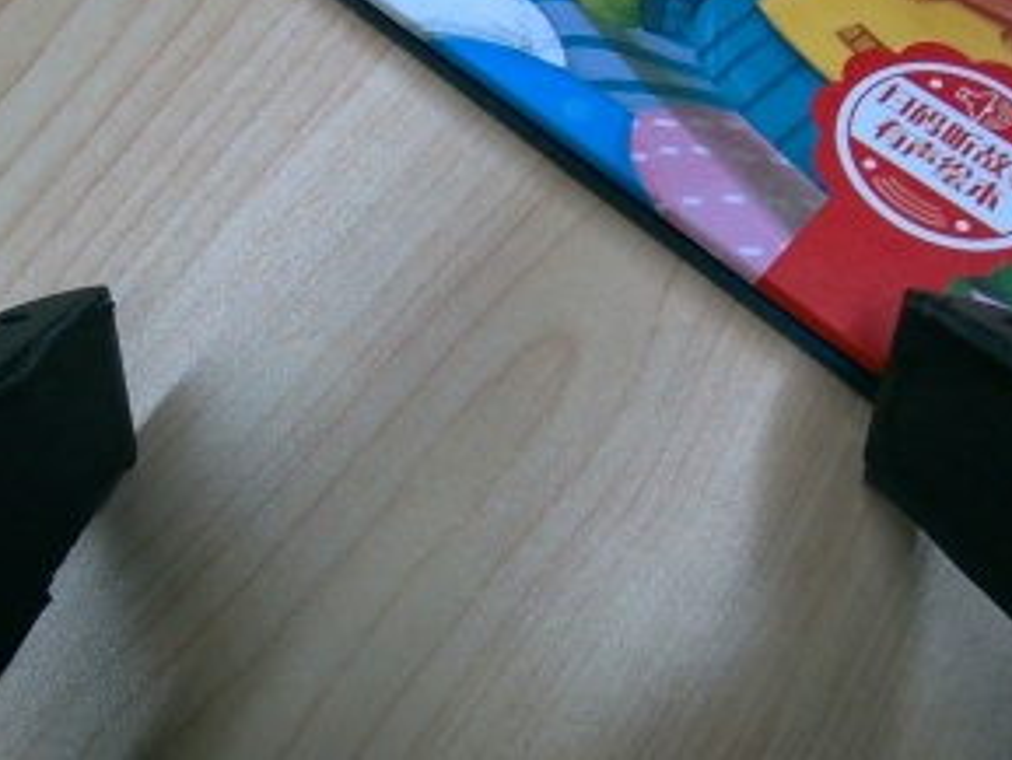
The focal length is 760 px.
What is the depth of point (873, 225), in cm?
10.7
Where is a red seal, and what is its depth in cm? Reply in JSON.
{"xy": [947, 155], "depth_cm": 11.2}
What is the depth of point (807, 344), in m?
0.102
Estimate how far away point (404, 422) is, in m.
0.098
